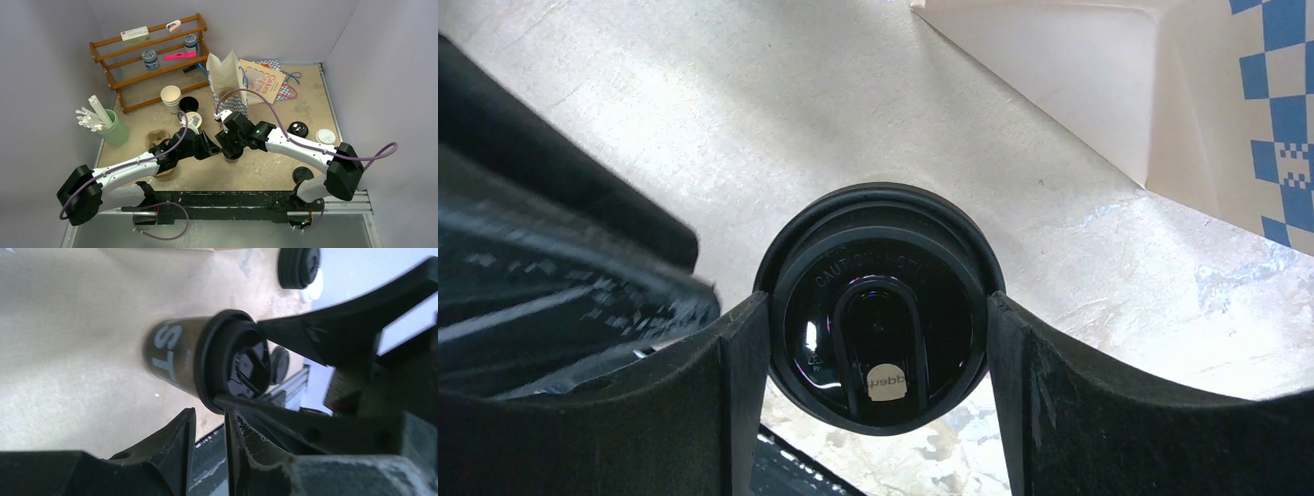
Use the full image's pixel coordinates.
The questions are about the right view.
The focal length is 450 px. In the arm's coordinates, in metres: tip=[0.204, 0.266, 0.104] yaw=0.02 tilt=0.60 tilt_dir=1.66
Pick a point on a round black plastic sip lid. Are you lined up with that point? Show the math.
Round black plastic sip lid: pixel (883, 310)
Where the gripper would land, going straight down: (879, 300)
Gap right in the picture ≈ 0.002 m
Gap up in the picture ≈ 0.000 m
Picture right, in the arm's axes = (cos(yaw), sin(yaw)) = (cos(0.02), sin(0.02)) = (1.000, 0.020)
Picture up, in the arm's axes = (-sin(yaw), cos(yaw)) = (-0.020, 1.000)
Move = gap right × picture right + gap up × picture up = 0.002 × (1.000, 0.020) + 0.000 × (-0.020, 1.000) = (0.002, 0.000) m
Goal = tip + move = (0.204, 0.266) + (0.002, 0.000) = (0.206, 0.266) m
Length of the move = √(0.002² + 0.000²) = 0.002 m
Lined up (within 0.02 m)? 0.002 < 0.02, so yes
